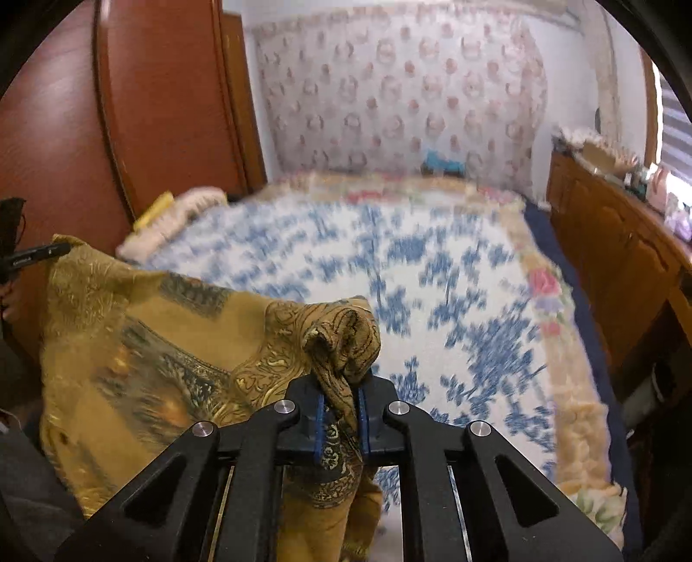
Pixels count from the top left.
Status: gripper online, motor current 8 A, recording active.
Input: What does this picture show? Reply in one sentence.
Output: A black gripper pinches a patterned mustard-yellow cloth in a bedroom, with a bed covered in a blue and white floral sheet behind it.
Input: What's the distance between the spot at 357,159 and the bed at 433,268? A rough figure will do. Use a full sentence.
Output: The bed at 433,268 lies at a distance from the spot at 357,159 of about 199 cm.
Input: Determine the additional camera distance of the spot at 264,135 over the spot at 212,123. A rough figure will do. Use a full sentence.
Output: The depth of the spot at 264,135 exceeds that of the spot at 212,123 by 102 cm.
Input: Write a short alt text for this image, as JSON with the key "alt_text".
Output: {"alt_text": "Gripper holding up a patterned mustard-yellow cloth beside a bed with floral bedding"}
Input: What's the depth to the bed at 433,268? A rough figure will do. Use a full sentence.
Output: In camera coordinates, the bed at 433,268 has a depth of 28 cm.
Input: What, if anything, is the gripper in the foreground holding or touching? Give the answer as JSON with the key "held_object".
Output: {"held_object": "patterned mustard-yellow cloth"}
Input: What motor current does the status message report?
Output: 8 A
